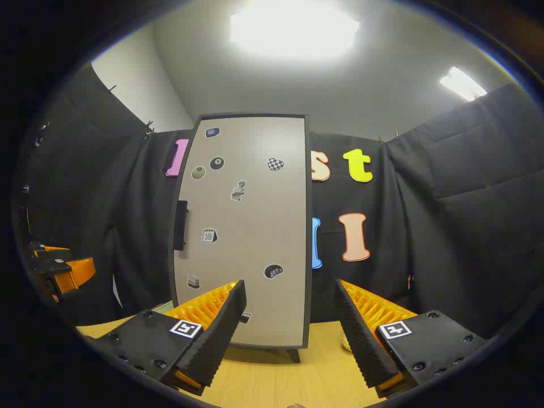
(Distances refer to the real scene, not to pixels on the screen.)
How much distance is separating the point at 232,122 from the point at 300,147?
24.8 cm

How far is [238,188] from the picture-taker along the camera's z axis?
470mm

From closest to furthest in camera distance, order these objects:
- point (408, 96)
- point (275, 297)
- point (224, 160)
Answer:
point (275, 297), point (224, 160), point (408, 96)

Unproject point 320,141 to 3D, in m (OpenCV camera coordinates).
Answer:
(0.327, -0.497, 1.153)

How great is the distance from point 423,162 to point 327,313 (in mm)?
1161

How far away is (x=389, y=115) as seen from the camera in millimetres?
1750

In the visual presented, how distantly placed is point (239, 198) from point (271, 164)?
0.13m

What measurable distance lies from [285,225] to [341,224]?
0.69 metres

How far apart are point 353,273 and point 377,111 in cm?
221.5

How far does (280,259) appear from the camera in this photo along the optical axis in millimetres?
419

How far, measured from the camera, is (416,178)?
2.409 ft

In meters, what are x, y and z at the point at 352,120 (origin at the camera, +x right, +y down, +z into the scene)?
(1.050, -1.302, 2.030)

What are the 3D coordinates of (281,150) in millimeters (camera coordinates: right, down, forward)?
(26, -173, 493)

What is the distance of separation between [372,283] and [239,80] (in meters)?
2.60

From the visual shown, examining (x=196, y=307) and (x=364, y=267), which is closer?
(x=196, y=307)

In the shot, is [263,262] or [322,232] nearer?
[263,262]

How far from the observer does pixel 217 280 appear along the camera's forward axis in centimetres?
41.2

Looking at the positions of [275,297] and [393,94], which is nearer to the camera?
[275,297]

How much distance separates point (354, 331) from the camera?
7.5 centimetres

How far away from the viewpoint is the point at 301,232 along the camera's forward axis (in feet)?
1.42

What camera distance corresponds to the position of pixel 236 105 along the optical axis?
2.13 m

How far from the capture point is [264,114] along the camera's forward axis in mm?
539

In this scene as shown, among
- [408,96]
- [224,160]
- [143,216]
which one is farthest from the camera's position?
[408,96]
